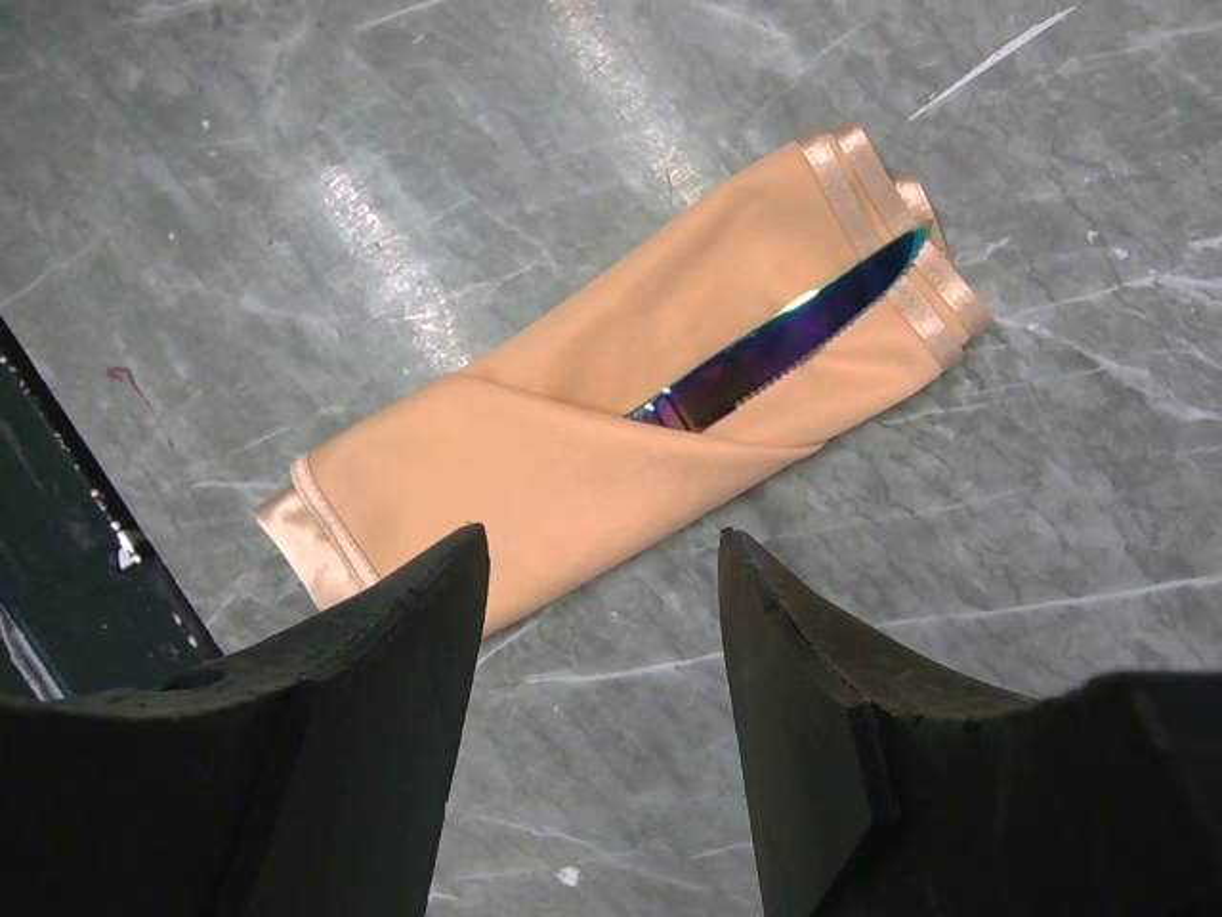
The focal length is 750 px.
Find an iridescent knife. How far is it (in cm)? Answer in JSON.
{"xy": [770, 352], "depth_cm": 25.5}
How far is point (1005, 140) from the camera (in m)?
0.254
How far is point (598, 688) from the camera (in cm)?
28.8
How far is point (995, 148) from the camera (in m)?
0.255
